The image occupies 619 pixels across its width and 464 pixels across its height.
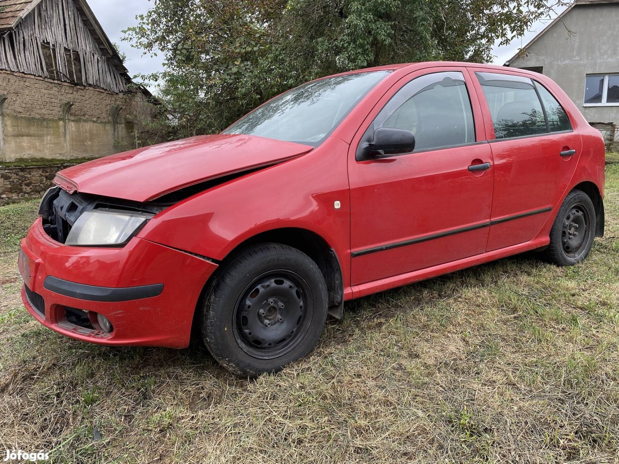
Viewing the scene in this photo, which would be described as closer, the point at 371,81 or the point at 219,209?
the point at 219,209

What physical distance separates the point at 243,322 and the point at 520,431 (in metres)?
1.32

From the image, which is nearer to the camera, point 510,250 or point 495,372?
point 495,372

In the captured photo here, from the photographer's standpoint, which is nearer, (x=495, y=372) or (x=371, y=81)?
(x=495, y=372)

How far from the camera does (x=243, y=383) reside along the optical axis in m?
2.19

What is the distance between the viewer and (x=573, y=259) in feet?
12.1

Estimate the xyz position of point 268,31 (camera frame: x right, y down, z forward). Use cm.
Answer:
(-94, -457, 976)

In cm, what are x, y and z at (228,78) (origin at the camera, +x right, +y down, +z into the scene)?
(-174, -329, 919)

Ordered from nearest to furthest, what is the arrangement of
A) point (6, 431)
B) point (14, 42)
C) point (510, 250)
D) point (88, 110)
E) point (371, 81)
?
point (6, 431)
point (371, 81)
point (510, 250)
point (14, 42)
point (88, 110)

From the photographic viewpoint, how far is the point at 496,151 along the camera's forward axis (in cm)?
293

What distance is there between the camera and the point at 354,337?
2592 millimetres

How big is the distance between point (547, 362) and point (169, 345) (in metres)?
1.92

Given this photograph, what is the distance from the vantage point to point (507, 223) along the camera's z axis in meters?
3.11

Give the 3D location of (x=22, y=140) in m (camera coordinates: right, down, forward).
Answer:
(-6.68, -2.14, 9.98)

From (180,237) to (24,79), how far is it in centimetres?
1071

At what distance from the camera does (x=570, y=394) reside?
6.63ft

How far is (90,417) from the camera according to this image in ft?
6.37

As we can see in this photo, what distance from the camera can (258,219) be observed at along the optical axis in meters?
2.03

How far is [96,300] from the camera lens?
1840mm

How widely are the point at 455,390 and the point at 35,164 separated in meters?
11.1

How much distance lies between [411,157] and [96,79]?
479 inches

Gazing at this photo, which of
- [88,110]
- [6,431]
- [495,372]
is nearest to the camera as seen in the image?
[6,431]

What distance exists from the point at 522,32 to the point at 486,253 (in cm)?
944
